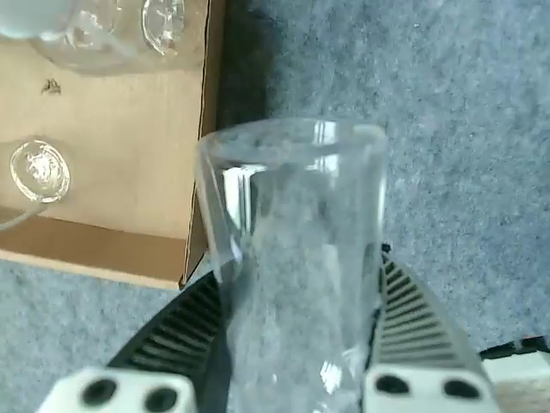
Prompt: Point x=24, y=177 is how far from the camera? No need to be exact.
Response: Around 9in.

Prompt: Checking: how far is point x=195, y=299 from point x=24, y=177? No need to be exact.
Response: Looks like 7in.

Prompt: I'd like to know the distance between point x=107, y=165 and point x=318, y=249. No need to be exact.
Response: 7in or so.

Prompt: So how far is point x=347, y=295 from point x=9, y=172? No need to be exact.
Response: 9in or so.

Prompt: Estimate depth: point x=318, y=249. No need to be exact.
Response: 4in from the camera.

Prompt: Estimate the camera's range to point x=195, y=299. No need to be exact.
Response: The camera is 4in from point x=195, y=299.

Prompt: How far back from the lens is point x=9, y=172? No need to be exact.
Response: Roughly 9in.

